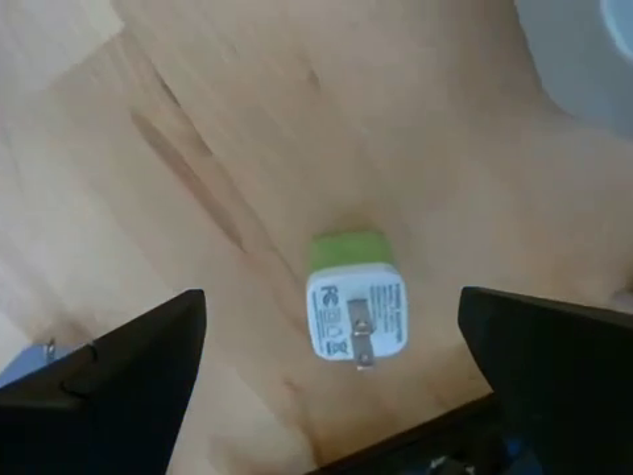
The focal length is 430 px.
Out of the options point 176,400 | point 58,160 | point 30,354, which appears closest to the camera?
point 176,400

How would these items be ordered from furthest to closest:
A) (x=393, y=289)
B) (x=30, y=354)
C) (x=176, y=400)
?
(x=30, y=354), (x=393, y=289), (x=176, y=400)

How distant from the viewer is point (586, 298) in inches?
7.19

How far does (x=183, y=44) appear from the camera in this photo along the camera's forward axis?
0.469ft

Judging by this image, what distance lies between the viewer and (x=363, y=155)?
0.158m

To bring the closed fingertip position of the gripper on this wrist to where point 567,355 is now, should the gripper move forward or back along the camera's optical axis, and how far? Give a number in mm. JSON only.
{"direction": "back", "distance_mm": 36}

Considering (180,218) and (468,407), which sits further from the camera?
(468,407)

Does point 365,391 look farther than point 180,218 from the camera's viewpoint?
Yes

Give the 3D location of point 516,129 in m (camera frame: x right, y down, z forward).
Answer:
(0.071, -0.039, 0.156)

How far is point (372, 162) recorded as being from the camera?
0.160 m

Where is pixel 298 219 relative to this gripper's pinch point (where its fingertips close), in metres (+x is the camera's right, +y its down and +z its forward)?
(-0.013, -0.025, 0.058)

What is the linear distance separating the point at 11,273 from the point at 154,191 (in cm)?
7.5

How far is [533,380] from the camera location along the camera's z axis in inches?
3.24

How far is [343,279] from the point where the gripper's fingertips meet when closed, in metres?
0.026

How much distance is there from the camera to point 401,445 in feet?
0.637

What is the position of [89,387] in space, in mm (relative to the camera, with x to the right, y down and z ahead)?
(-32, 21, 59)

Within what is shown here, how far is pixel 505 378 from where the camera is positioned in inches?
3.58

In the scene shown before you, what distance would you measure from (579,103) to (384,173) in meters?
0.064

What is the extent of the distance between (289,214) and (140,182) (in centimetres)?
5.8

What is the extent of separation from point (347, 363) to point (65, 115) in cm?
15.1

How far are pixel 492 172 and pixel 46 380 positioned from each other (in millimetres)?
152

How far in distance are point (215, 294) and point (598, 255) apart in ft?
0.511

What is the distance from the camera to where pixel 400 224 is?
169 millimetres

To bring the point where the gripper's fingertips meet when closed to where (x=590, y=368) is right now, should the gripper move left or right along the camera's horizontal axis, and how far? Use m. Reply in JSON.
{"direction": "right", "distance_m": 0.037}

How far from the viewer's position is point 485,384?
0.198m

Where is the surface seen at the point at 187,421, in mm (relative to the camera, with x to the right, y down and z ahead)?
(-62, 89, 204)

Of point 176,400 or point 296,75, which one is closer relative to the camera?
point 176,400
